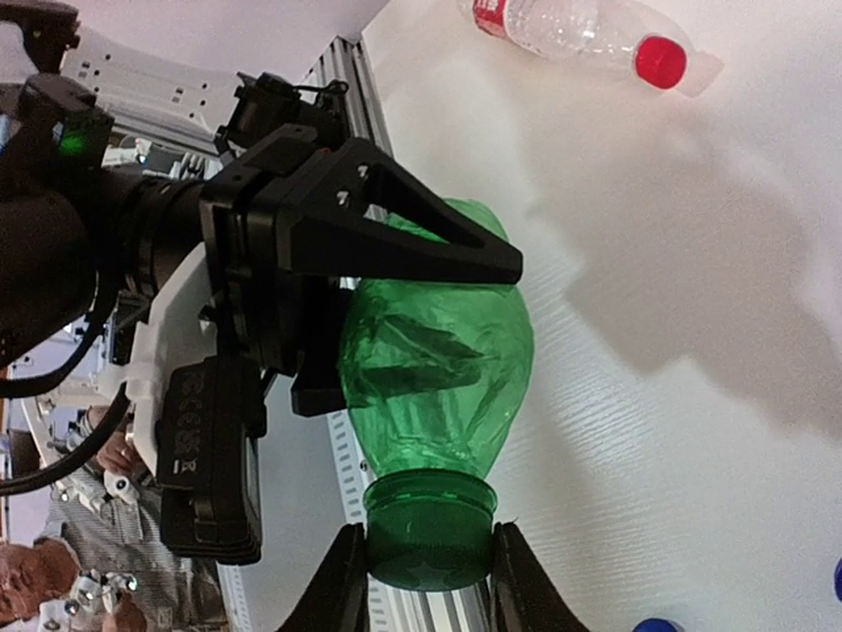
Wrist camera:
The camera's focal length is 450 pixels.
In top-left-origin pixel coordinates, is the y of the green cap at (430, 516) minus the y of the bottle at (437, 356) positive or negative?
positive
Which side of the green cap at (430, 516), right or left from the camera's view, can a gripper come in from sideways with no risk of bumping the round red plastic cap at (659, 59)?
left
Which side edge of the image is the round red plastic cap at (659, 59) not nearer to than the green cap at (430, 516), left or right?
left
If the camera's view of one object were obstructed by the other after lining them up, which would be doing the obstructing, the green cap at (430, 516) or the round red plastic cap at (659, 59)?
the green cap
